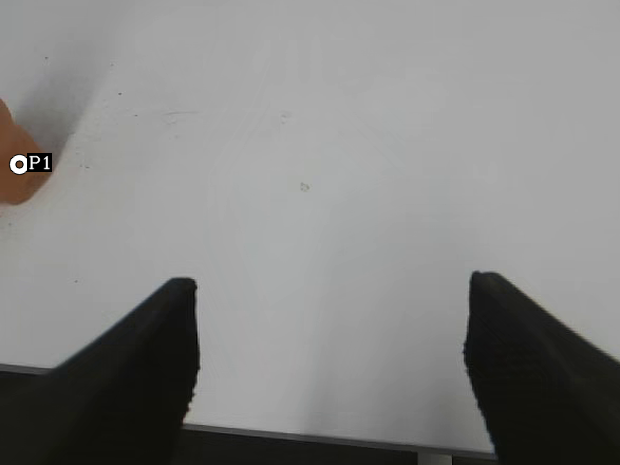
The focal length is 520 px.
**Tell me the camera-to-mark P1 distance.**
The camera is 15.4 in from mark P1.

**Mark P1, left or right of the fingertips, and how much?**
Maybe 9.1 in left.

